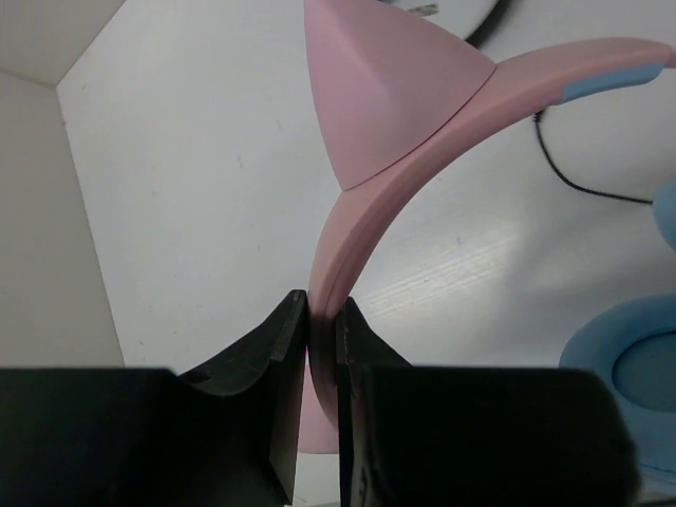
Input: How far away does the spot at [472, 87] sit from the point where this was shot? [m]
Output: The camera is 0.097 m from the spot at [472, 87].
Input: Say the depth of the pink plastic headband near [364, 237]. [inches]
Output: Looks like 4.3 in.
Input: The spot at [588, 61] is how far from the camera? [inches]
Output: 3.5 in, roughly.
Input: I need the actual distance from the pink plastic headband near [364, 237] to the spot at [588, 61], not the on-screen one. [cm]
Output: Around 6.4 cm, point to point.
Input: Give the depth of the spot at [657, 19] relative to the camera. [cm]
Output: The depth is 28.0 cm.
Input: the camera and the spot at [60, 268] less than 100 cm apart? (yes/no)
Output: Yes
